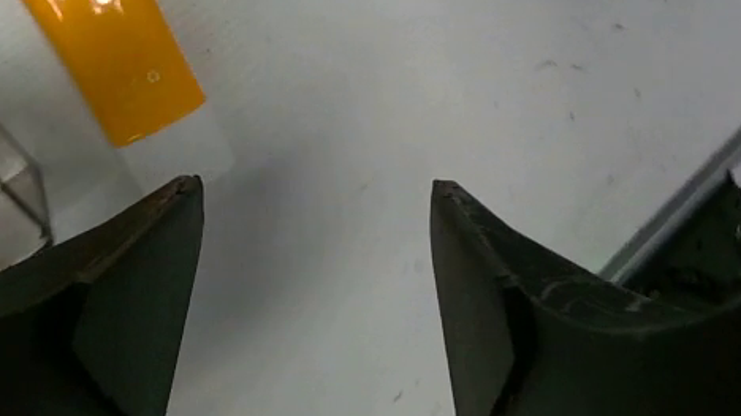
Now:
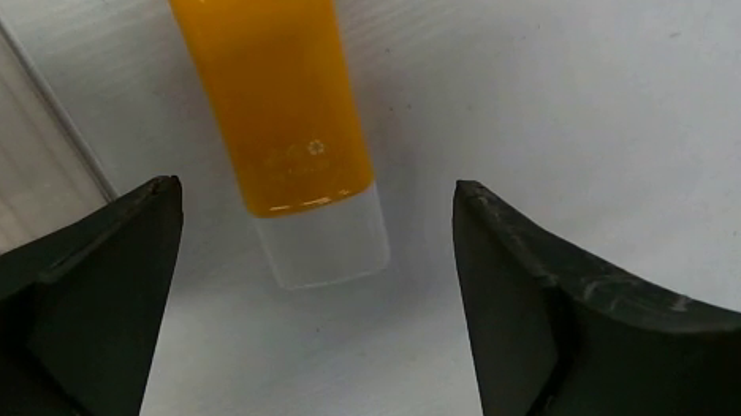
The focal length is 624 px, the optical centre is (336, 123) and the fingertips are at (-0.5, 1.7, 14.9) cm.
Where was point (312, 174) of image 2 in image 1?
[155, 100]
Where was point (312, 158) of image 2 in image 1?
[152, 86]
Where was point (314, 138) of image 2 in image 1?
[150, 69]
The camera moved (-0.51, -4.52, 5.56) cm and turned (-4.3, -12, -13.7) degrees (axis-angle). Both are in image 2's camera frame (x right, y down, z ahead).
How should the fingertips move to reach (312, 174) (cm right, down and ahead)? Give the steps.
In image 1: (155, 100)
Lens distortion: small
Without the rotation = (155, 100) rotated by (4.3, 12, 13.7) degrees = (304, 29)
Shift in y = 29 - 174 = -145 px
Pixels from centre = 29 - 123 = -94 px
Depth = (focal length × move down - pixels from centre × move ahead) / shift = (624 × (-4.52) - (-94) × 5.56) / (-145) = (-2820.48 - (-522.64)) / (-145) = -2297.84 / (-145) = 15.8 cm
Right of the camera = (x - centre x) × depth / focal length = (312 - 336) × 15.8 / 624 = -0.6 cm
Down from the camera = (y - centre y) × depth / focal length = (174 - 123) × 15.8 / 624 = 1.3 cm
Offset = (right, down, depth) - fingertips = (-0.6, 1.3, 15.8) - (-0.5, 1.7, 14.9) = (-0.1, -0.4, 0.9) cm
Between the fingers? maybe
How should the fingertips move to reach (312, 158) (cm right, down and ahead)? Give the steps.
In image 1: (152, 86)
Lens distortion: small
Without the rotation = (152, 86) rotated by (4.3, 12, 13.7) degrees = (304, 15)
Shift in y = 15 - 158 = -143 px
Pixels from centre = 15 - 123 = -108 px
Depth = (focal length × move down - pixels from centre × move ahead) / shift = (624 × (-4.52) - (-108) × 5.56) / (-143) = (-2820.48 - (-600.48)) / (-143) = -2220 / (-143) = 15.5 cm
Right of the camera = (x - centre x) × depth / focal length = (312 - 336) × 15.5 / 624 = -0.6 cm
Down from the camera = (y - centre y) × depth / focal length = (158 - 123) × 15.5 / 624 = 0.9 cm
Offset = (right, down, depth) - fingertips = (-0.6, 0.9, 15.5) - (-0.5, 1.7, 14.9) = (-0.1, -0.8, 0.6) cm
Between the fingers? maybe
